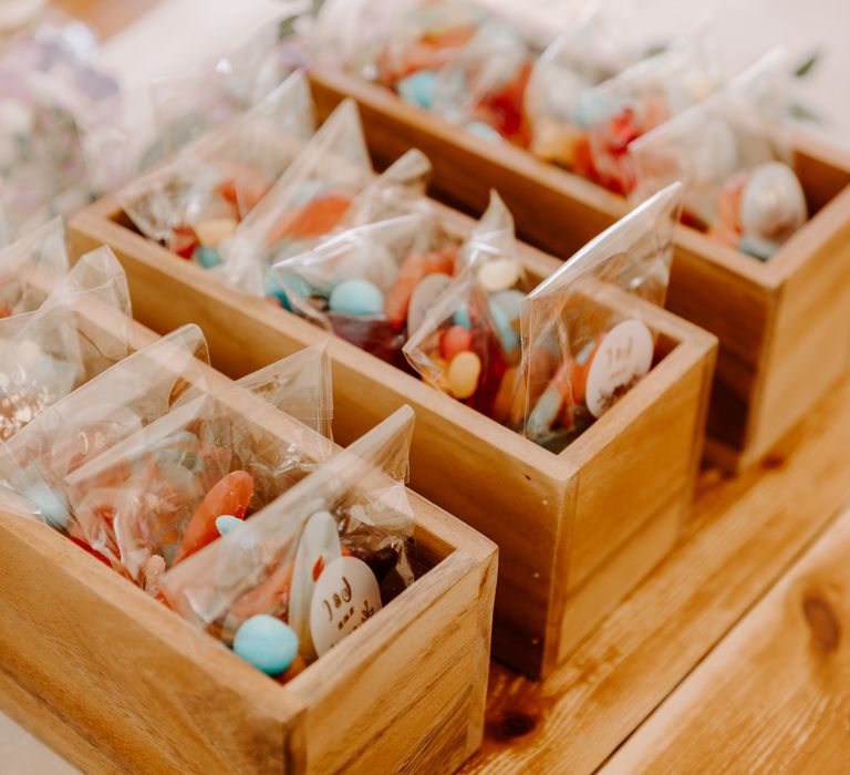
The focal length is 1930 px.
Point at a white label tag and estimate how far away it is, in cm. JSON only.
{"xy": [342, 601], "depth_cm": 67.0}
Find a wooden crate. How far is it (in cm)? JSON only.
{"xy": [474, 451], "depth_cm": 73.2}
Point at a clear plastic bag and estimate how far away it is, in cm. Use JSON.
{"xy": [204, 465], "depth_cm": 71.1}
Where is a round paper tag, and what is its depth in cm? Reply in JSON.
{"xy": [618, 364], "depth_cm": 76.2}
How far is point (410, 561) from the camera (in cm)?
70.4
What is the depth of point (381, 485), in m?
0.694
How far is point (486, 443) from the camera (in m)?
0.725
